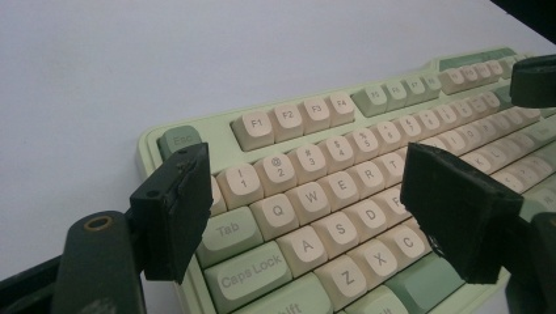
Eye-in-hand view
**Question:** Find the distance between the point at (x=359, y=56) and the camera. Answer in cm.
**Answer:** 27.9 cm

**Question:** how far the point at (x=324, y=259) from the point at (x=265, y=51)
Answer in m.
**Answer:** 0.190 m

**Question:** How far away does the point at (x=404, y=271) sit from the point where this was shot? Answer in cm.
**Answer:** 13.0 cm

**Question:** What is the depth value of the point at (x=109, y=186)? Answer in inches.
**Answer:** 5.9 in

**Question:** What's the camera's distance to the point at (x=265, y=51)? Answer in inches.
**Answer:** 9.8 in

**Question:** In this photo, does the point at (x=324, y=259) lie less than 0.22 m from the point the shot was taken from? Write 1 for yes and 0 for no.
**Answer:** 1

